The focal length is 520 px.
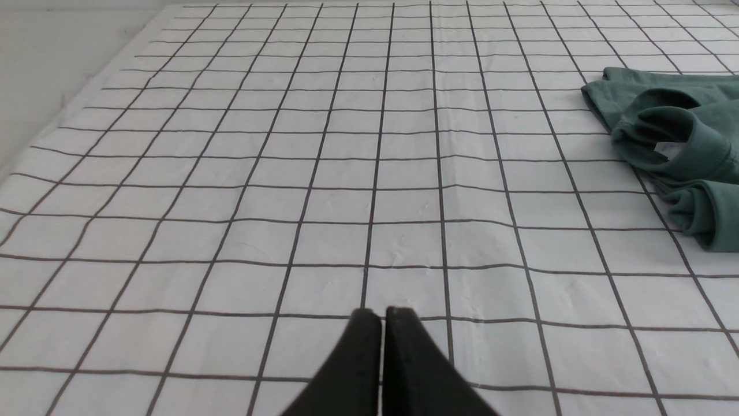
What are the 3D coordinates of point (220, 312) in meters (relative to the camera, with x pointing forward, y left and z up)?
(0.295, 0.085, -0.055)

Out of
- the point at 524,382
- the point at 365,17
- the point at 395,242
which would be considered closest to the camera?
the point at 524,382

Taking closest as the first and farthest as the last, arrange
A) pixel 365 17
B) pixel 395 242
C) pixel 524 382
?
pixel 524 382 → pixel 395 242 → pixel 365 17

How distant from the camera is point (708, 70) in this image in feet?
1.671

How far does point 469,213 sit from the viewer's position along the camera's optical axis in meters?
0.352

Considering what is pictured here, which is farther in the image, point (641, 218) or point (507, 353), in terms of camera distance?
point (641, 218)

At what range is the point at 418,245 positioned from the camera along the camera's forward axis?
13.03 inches

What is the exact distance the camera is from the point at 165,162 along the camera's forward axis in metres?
0.414

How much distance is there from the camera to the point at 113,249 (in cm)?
33.6

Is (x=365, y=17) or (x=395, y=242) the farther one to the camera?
(x=365, y=17)

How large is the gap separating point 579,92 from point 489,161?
0.148 meters

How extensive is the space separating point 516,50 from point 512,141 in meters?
0.186

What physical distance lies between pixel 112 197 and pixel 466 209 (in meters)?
0.254

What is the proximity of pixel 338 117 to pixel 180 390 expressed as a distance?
27.5 centimetres

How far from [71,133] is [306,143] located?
207 mm

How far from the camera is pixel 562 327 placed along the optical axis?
278 mm

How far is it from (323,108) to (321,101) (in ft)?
0.043

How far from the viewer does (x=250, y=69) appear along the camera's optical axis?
1.781ft

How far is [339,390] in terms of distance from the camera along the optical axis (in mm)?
81

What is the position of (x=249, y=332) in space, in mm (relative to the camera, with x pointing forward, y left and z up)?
(283, 67, -64)

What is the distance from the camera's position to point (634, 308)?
285 mm

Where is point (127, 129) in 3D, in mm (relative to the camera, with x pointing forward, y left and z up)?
(454, 212, 74)

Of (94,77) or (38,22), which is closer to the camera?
(94,77)
